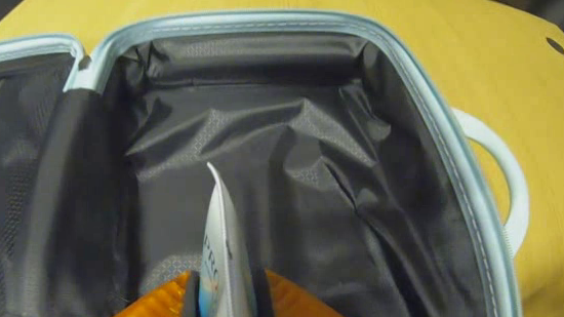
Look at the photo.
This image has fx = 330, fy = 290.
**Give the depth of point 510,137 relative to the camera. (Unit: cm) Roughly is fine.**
29cm.

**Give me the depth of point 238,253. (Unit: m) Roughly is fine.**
0.11m.

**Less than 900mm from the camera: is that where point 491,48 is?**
Yes.

